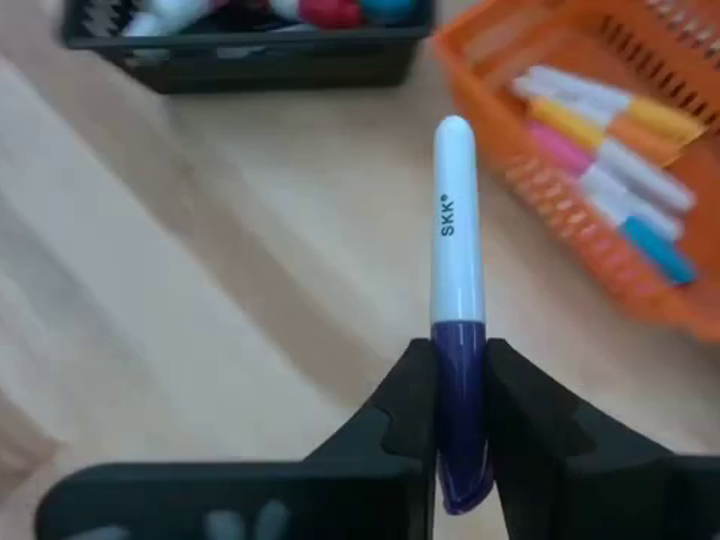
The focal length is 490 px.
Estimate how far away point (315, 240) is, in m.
0.228
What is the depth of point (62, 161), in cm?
23.9
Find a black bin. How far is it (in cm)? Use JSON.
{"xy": [227, 57], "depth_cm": 20.6}
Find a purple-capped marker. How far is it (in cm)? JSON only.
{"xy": [458, 312], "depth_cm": 9.8}
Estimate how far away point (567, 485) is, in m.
0.057
